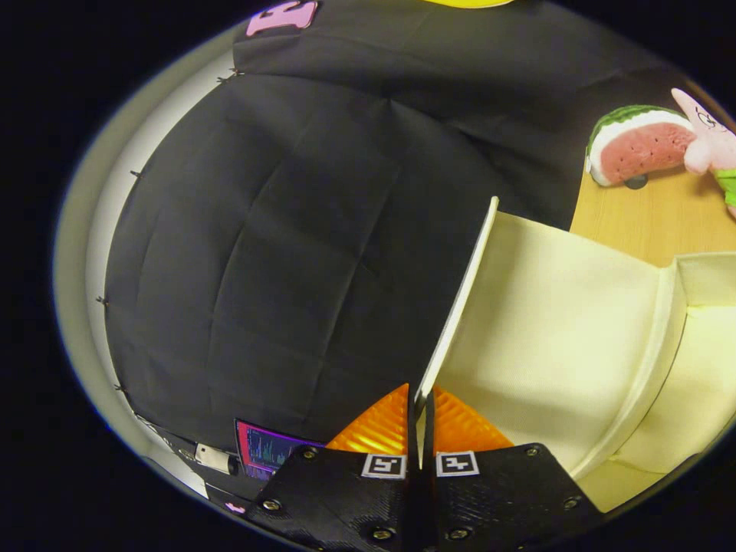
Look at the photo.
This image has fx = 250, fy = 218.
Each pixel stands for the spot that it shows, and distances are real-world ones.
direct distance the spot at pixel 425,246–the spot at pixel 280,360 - 59.4 cm
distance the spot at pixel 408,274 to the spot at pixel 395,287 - 5.5 cm
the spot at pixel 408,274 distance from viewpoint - 73.3 cm
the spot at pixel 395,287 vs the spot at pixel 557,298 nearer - the spot at pixel 557,298
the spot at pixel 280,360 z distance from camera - 69.5 cm
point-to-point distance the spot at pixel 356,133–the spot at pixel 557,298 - 79.8 cm
